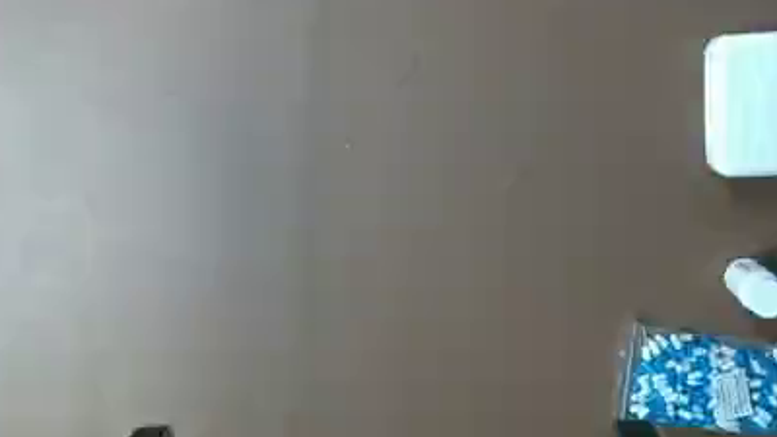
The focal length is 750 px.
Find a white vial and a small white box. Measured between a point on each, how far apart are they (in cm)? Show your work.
White vial: pixel (760, 290), depth ~ 56.8 cm
Small white box: pixel (760, 74), depth ~ 55.9 cm
Difference across the image ~ 16.2 cm
Depth difference = 56.8 - 55.9 = 0.9 cm
Straight-line distance = sqrt(difference across the image**2 + depth difference**2) = sqrt(16.2**2 + 0.9**2) = 16.2 cm
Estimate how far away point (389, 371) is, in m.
0.644
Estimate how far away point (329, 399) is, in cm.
65.1
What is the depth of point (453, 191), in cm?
61.8
